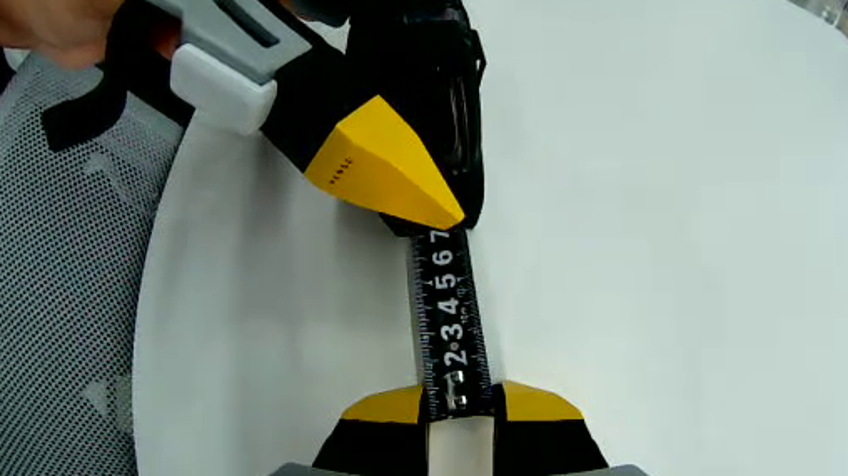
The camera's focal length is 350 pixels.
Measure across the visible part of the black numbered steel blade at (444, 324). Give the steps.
Physical size: about 2.2 cm
Opposite edges: (417, 329), (479, 320)
Size in the image = sqrt((479 - 417)^2 + (329 - 320)^2) = 63 px
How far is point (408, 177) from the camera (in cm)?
10.3
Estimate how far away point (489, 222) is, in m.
0.155
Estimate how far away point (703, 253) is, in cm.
14.2
